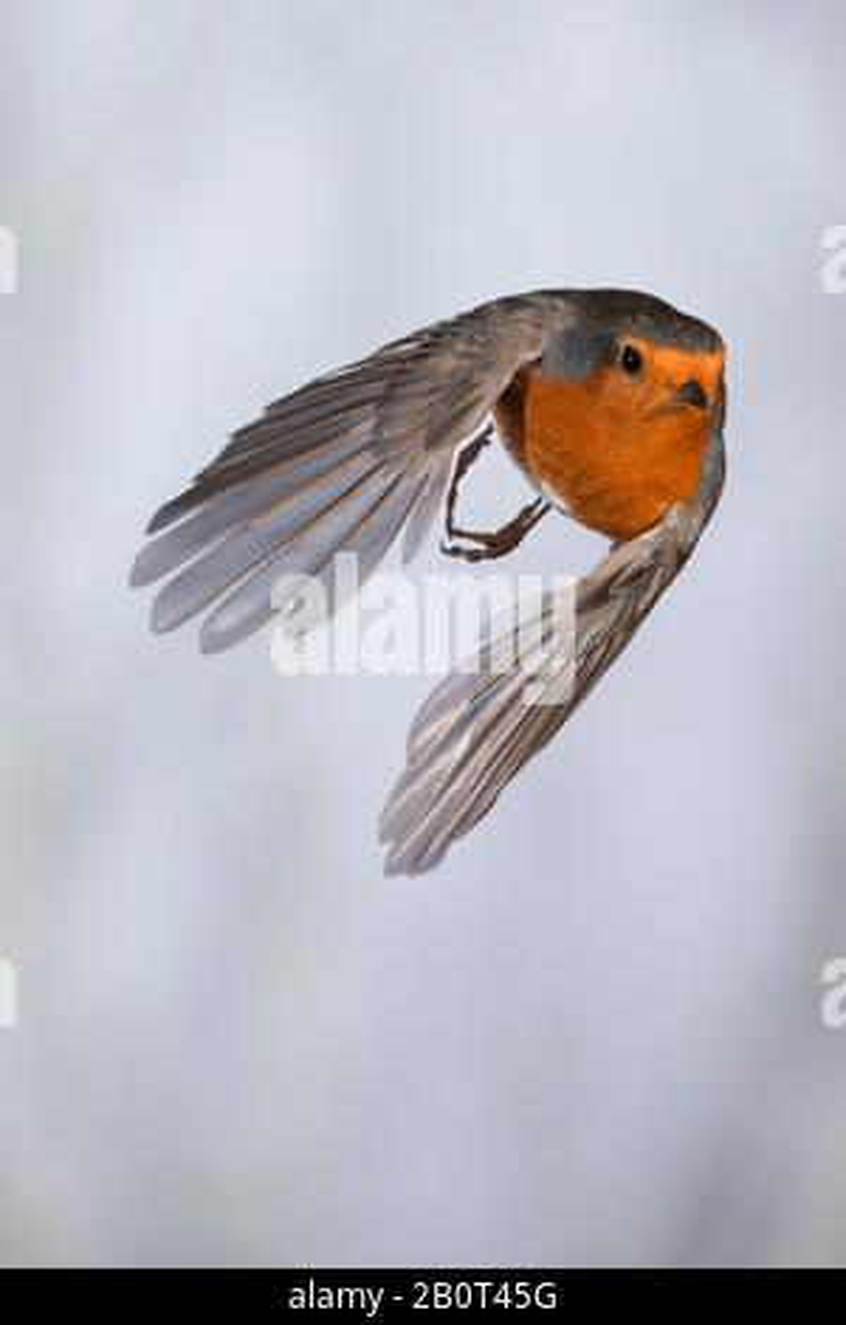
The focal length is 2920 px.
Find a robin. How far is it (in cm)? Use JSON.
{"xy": [410, 466], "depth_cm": 63.4}
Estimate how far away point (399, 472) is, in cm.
63.4
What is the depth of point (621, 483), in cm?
65.1
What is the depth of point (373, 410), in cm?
64.7
